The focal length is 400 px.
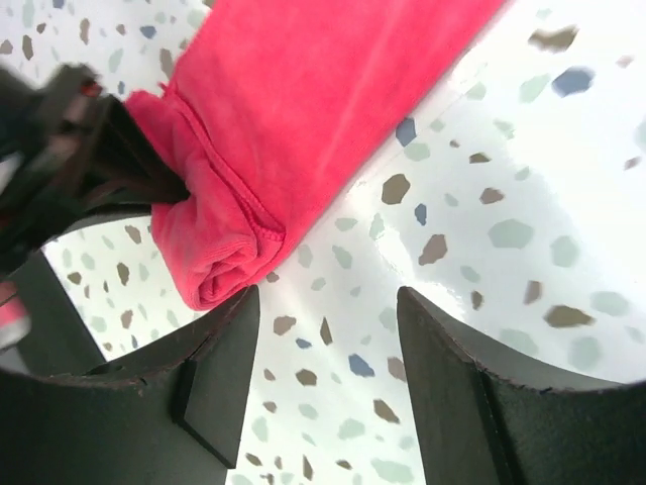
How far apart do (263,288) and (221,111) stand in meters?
0.121

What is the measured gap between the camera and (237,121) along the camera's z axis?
255 mm

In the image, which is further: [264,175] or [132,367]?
[264,175]

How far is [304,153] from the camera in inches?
9.44

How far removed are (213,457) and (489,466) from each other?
0.060m

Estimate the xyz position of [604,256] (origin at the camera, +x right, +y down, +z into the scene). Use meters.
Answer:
(0.132, 0.004, 0.189)

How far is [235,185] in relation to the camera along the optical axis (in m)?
0.254

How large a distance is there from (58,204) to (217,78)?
0.139 meters

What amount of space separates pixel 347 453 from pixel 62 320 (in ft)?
0.997

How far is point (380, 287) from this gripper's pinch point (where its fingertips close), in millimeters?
96

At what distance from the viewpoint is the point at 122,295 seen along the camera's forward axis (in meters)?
0.342

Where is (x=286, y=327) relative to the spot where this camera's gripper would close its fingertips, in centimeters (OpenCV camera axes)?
(-2.9, 3.6, 12.4)

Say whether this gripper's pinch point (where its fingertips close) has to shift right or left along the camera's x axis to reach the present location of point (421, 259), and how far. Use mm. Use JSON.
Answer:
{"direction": "right", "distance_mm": 53}

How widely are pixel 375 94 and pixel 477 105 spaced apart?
5.5 centimetres

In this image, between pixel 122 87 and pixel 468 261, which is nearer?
pixel 468 261

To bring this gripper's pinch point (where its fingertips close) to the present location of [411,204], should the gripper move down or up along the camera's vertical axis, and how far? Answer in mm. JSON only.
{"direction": "up", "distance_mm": 43}

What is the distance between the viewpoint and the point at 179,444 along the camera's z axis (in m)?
0.071

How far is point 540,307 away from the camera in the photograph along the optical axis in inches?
8.04

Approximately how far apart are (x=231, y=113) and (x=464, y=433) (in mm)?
236

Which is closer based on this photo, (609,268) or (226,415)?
(226,415)

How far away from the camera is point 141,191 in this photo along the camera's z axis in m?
0.223

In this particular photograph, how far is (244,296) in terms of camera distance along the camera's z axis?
129 millimetres

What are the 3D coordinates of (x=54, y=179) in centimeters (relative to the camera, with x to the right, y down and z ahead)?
(-11.3, -2.8, 16.0)

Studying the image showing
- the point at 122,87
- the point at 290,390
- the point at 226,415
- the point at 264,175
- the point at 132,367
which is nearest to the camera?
the point at 132,367

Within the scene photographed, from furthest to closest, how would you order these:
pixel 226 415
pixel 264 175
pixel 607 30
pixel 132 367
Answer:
pixel 264 175, pixel 607 30, pixel 226 415, pixel 132 367

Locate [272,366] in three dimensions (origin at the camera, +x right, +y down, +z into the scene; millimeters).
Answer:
(-42, 84, 283)

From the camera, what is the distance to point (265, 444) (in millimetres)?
296
